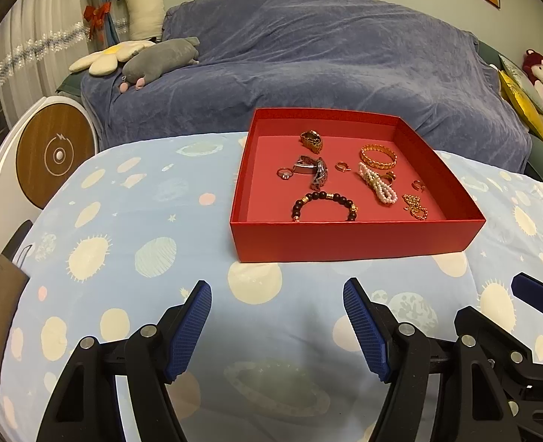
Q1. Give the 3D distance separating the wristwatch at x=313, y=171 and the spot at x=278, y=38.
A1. The distance separating the wristwatch at x=313, y=171 and the spot at x=278, y=38 is roughly 103.9 centimeters.

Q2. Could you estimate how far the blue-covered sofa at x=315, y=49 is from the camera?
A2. From the lens, the blue-covered sofa at x=315, y=49 is about 87.1 centimeters away.

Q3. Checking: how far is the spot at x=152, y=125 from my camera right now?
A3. Along the camera's viewing axis, the spot at x=152, y=125 is 81.0 centimeters out.

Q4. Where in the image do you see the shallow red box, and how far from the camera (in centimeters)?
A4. x=352, y=242, 17.5 centimeters

